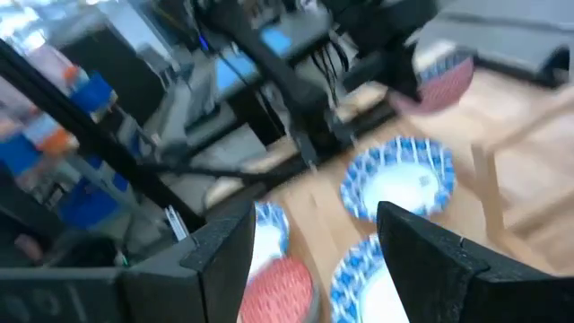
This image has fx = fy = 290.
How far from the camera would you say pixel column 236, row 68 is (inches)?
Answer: 42.3
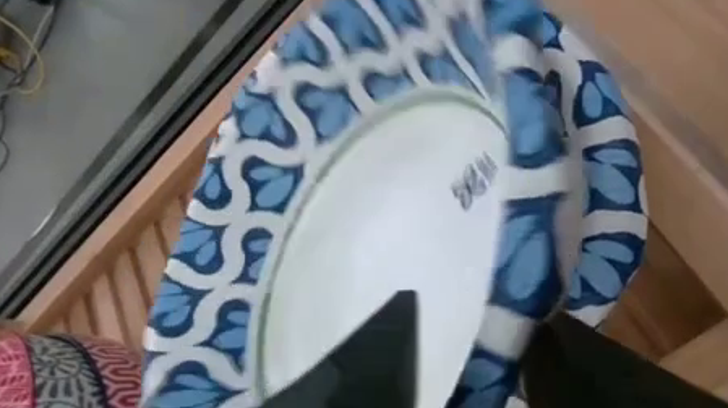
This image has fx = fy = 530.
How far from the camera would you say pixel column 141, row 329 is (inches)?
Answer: 13.3
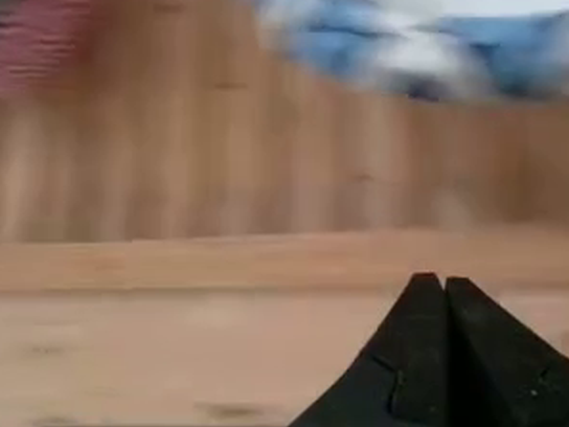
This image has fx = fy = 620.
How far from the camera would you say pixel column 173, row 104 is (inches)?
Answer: 10.0
